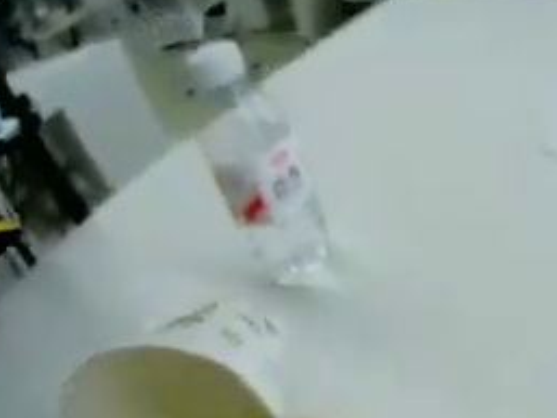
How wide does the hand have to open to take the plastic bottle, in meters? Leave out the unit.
0.054

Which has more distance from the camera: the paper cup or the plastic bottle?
plastic bottle

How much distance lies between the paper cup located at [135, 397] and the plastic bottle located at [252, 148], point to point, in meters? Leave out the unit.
0.178

